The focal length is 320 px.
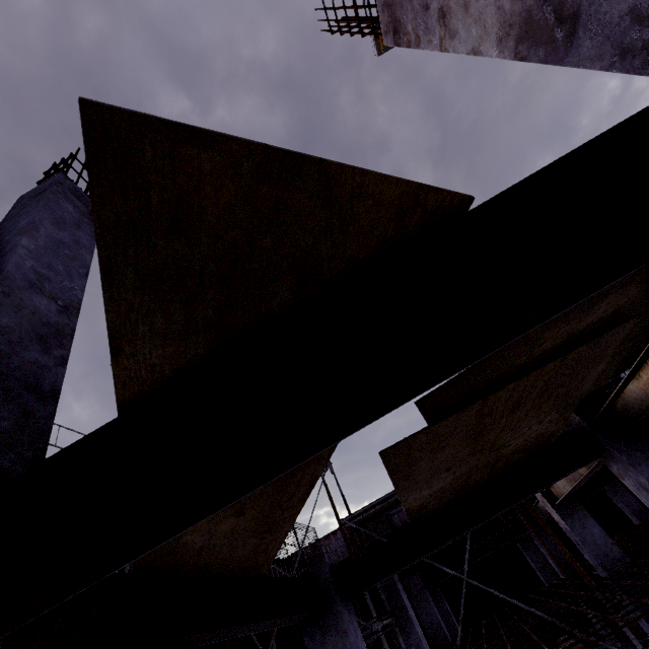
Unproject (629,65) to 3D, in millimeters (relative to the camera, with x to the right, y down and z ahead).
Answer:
(1973, -1678, 2102)

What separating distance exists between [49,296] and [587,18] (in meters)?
4.45

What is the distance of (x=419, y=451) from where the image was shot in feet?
9.19

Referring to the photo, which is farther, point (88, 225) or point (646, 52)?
point (88, 225)

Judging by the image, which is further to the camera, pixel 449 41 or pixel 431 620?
pixel 431 620

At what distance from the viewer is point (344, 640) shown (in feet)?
14.2

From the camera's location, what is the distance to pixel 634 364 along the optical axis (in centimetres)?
354

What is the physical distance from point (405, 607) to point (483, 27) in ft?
36.0

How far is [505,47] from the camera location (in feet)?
9.20

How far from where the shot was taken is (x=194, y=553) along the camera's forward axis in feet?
7.89

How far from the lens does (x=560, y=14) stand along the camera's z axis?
2303 mm

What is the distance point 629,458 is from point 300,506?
15.3 ft

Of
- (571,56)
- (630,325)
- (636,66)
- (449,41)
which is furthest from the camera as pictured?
(449,41)

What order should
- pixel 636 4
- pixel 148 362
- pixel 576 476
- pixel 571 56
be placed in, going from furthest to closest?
pixel 576 476 > pixel 571 56 > pixel 636 4 > pixel 148 362

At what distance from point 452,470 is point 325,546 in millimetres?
25913

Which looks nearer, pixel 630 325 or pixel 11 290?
pixel 11 290

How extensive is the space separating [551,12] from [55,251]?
14.8 ft

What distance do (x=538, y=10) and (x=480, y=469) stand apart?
4506 mm

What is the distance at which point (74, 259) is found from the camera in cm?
326

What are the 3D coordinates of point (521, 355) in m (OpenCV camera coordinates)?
(1.48, 0.23, 2.43)

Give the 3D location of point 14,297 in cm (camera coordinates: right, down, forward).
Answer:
(-225, -20, 236)

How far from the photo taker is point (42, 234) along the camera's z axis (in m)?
3.01

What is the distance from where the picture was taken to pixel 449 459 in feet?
10.9
